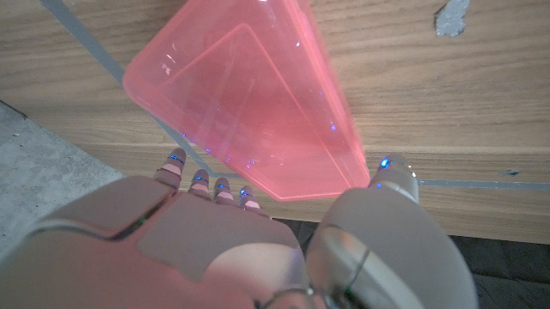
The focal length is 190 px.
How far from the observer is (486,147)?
0.198m

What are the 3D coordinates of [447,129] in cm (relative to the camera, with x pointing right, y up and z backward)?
(17.1, 2.7, -18.5)

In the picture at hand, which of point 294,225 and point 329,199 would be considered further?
point 294,225

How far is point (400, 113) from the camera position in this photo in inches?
7.01

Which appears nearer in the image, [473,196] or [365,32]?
[365,32]

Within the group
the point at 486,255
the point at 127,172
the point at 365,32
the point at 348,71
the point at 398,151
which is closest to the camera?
the point at 365,32

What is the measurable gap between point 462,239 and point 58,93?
0.851m

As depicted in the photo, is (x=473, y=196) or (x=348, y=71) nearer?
(x=348, y=71)

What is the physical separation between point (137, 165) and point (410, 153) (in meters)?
0.442

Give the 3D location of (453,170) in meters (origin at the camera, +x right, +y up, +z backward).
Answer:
(0.228, -0.013, -0.238)

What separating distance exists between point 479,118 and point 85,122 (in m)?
0.456

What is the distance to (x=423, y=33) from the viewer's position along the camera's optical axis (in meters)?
0.123

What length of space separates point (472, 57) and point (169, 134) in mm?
308

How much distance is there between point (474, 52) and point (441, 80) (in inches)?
0.86

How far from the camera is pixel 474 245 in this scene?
498mm

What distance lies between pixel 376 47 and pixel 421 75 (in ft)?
0.146

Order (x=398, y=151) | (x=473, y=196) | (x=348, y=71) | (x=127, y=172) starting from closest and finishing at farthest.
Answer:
(x=348, y=71) < (x=398, y=151) < (x=473, y=196) < (x=127, y=172)

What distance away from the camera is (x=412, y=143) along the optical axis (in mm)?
209

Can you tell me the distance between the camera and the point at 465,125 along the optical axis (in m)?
0.179

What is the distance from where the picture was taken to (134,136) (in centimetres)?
28.0

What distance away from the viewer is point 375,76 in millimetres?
151

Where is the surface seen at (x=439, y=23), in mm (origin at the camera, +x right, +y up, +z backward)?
(103, 77, -117)

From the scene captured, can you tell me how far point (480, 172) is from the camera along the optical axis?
23.4 cm
